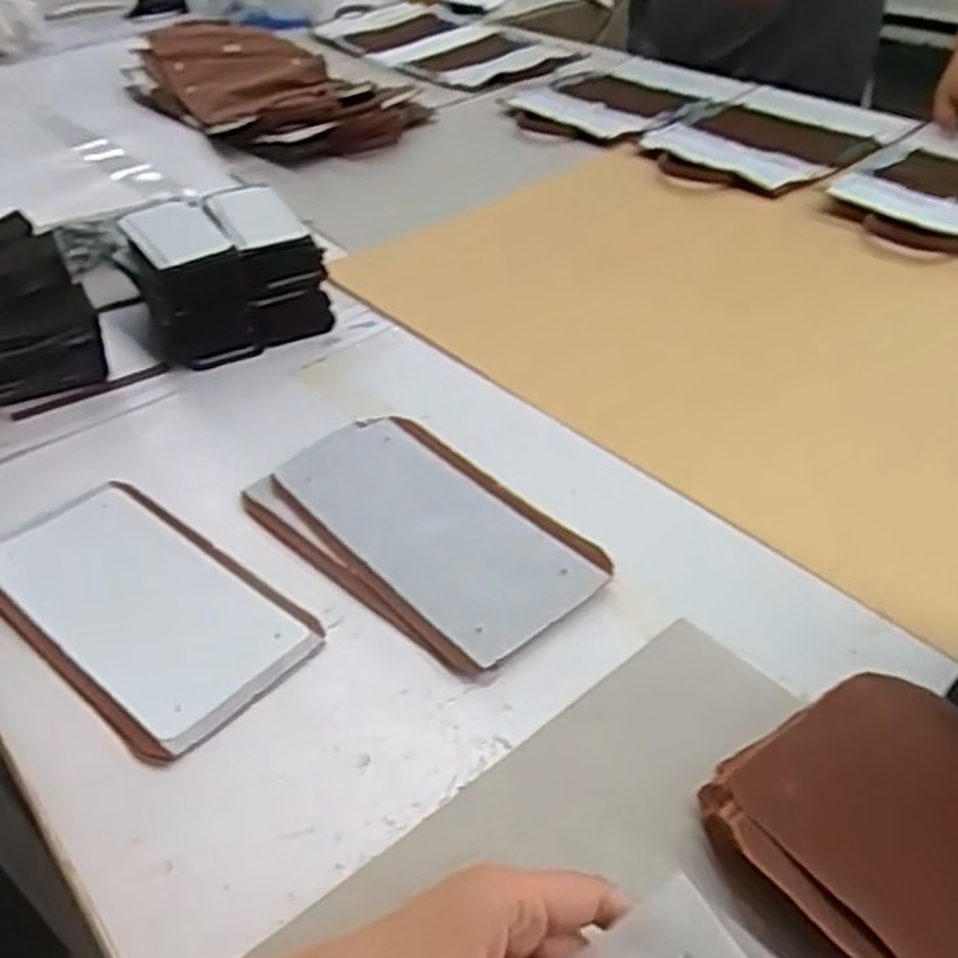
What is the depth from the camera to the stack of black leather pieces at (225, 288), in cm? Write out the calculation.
Edges: (141, 297), (321, 248)
Real size across the line of sight ≈ 18.2 cm
Size in pixels = √((321 - 141)² + (297 - 248)²) = 187 px
Focal length ≈ 890 px
Depth = focal length · real size / size in pixels = 890 · 18.2 / 187 = 86.6 cm
